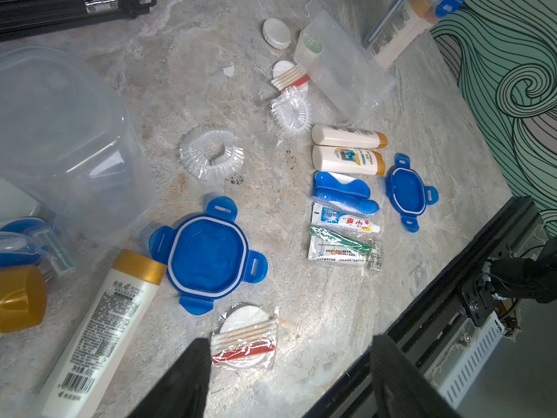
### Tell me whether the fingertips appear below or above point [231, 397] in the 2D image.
above

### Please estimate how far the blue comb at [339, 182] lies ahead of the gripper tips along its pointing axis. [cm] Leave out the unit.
27.0

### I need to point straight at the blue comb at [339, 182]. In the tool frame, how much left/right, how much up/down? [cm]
right: 7.3, down: 4.5

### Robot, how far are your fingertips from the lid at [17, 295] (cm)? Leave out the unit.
19.5

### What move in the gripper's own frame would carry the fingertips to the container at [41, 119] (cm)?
left: 12.1, up: 7.0, forward: 6.1

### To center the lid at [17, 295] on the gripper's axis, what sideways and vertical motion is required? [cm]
left: 18.3, down: 3.5

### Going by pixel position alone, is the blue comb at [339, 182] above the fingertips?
yes

